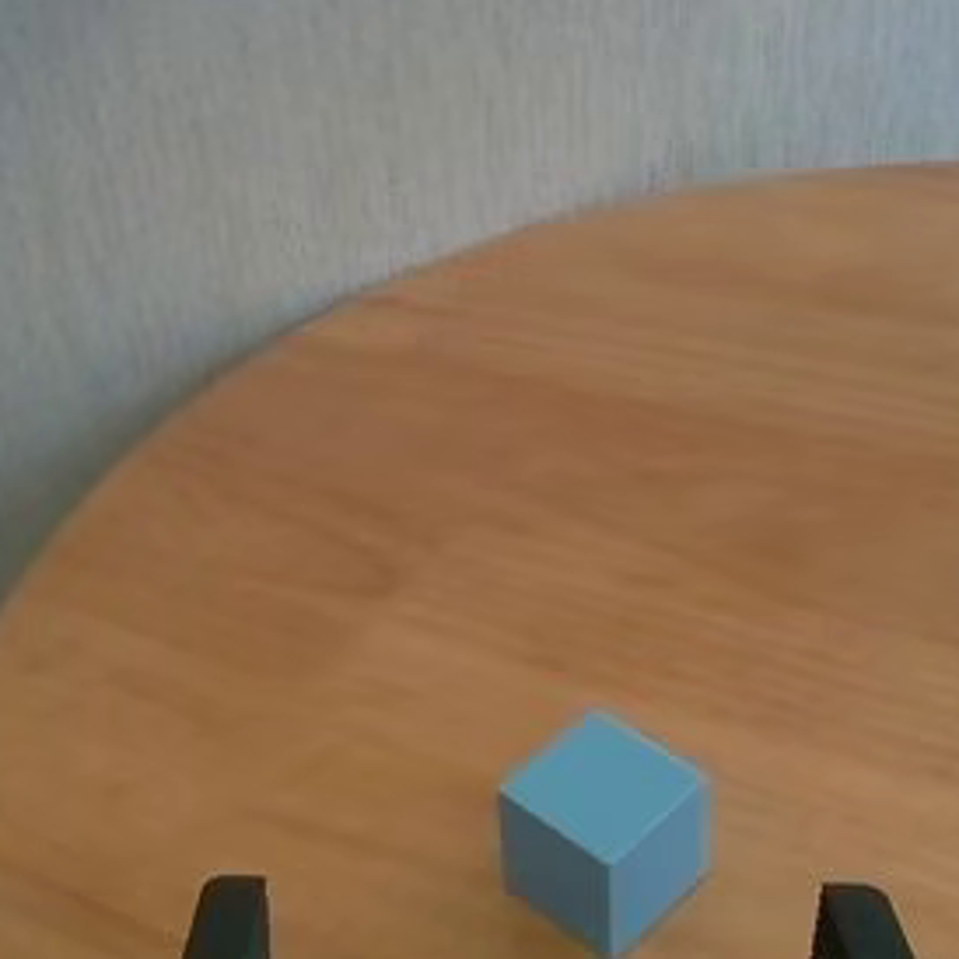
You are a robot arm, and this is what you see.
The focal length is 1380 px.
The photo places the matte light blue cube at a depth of 26.2 centimetres.
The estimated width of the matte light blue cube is 4.1 centimetres.
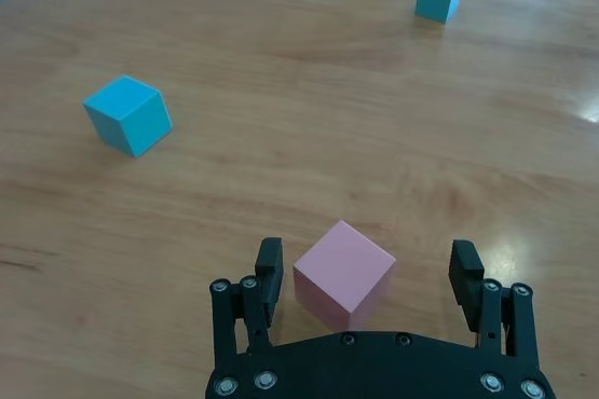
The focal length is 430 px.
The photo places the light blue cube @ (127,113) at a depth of 22.8 centimetres.
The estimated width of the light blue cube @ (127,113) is 4.6 centimetres.
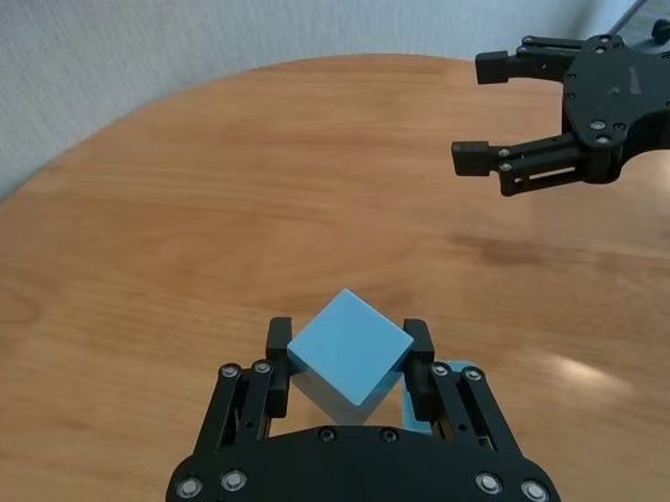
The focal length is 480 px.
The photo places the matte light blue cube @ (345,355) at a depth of 15.6 centimetres.
